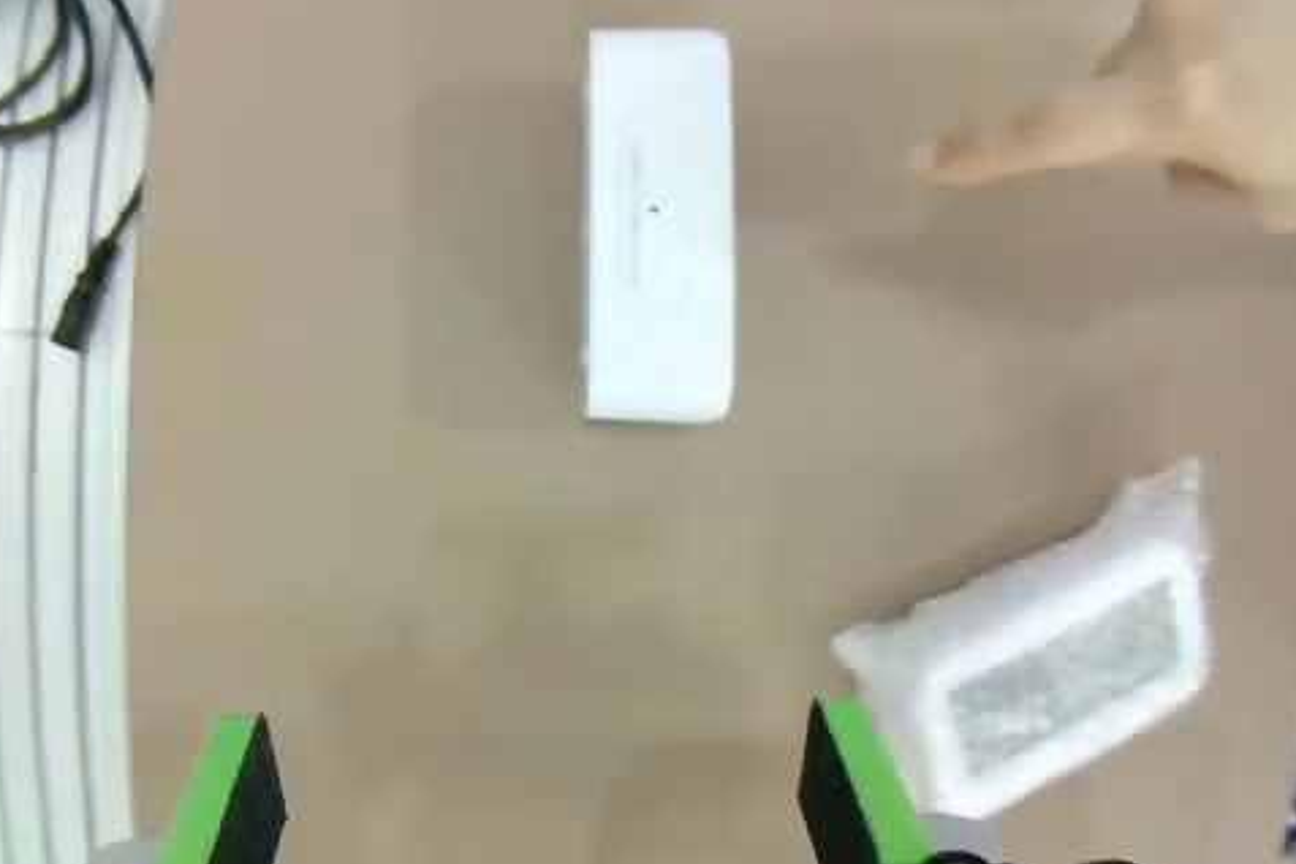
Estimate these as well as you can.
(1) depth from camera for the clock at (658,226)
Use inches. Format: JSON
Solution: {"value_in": 12.2}
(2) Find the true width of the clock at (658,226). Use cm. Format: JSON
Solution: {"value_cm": 4.9}
